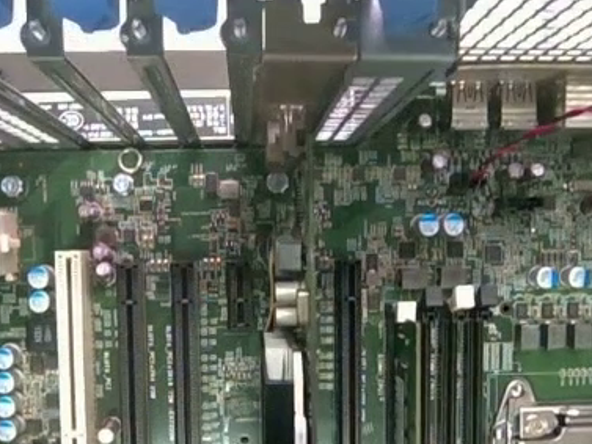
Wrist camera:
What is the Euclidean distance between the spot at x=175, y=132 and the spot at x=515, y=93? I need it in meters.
0.121 meters.
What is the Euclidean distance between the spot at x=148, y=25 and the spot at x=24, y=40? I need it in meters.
0.025 meters.
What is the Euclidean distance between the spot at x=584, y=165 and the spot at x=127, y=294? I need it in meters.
0.182 meters.
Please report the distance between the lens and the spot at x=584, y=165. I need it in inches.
9.7 inches.
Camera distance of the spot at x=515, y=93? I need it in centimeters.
22.8 centimeters.
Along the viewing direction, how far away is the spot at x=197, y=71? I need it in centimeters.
14.6 centimeters.
